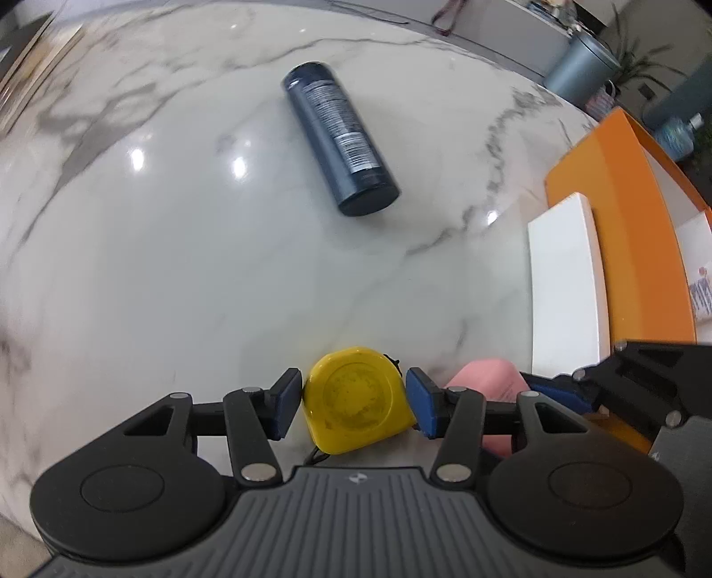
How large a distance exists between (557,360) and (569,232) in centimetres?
8.8

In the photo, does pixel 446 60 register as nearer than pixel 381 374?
No

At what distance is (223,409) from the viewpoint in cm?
8.7

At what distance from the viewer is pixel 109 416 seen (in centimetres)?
13.5

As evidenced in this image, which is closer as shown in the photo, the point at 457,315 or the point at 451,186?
the point at 457,315

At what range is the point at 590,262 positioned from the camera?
171 mm

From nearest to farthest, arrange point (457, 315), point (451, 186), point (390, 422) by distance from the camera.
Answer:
1. point (390, 422)
2. point (457, 315)
3. point (451, 186)

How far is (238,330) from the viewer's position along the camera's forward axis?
168 millimetres

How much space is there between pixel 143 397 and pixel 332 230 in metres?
0.146

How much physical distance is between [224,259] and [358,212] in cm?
8.5

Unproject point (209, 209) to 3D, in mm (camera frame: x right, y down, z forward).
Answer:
(-90, -53, 185)

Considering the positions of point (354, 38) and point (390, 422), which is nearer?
point (390, 422)

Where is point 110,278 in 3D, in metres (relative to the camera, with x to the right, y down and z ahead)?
(-0.146, -0.011, 0.157)

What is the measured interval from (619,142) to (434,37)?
134.7cm

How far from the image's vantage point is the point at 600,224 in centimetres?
19.1

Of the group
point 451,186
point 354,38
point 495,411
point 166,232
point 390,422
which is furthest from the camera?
point 354,38

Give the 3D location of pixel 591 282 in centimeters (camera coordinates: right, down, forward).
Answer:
(14.4, -0.8, 16.8)

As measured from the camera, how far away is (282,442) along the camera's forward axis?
0.156 meters

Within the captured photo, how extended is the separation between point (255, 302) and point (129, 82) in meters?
0.254

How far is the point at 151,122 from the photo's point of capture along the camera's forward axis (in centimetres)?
19.4

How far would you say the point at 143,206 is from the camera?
174mm

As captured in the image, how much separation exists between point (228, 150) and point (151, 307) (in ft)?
0.383

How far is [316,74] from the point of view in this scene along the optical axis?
0.669 ft
